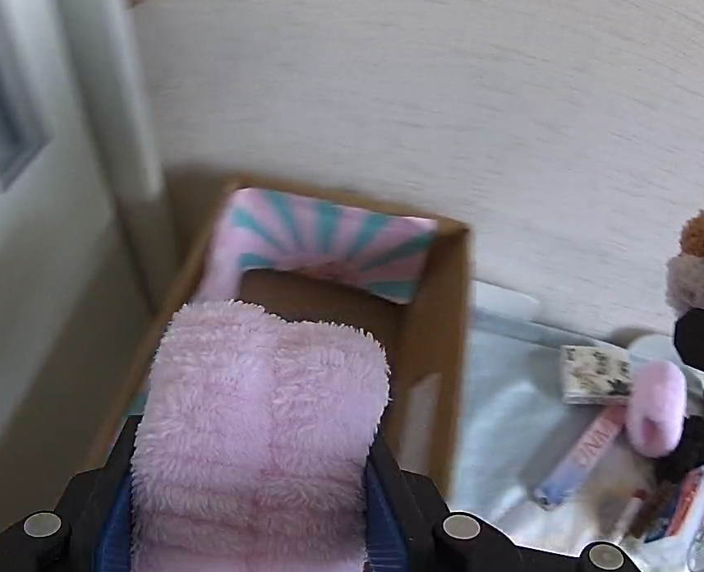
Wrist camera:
(1) Looking at this photo, what's the depth of the spot at (413, 173)? A rough figure will do.
Solution: 0.31 m
(2) Depth estimate for the spot at (323, 549), please. A rough figure will do.
Solution: 0.10 m
(3) Can you tell me which is farther away, the spot at (572, 452) or the spot at (191, 412)?
Solution: The spot at (572, 452)
(4) camera to the spot at (139, 530) distance pls
A rough figure will do.
Solution: 0.09 m
(5) How far into the scene is the spot at (460, 566), counting from the camera? A rough figure will do.
Solution: 0.07 m
(6) Length of the straight line joining the spot at (273, 209) and the spot at (413, 173)? A rough figure will do.
Solution: 0.10 m
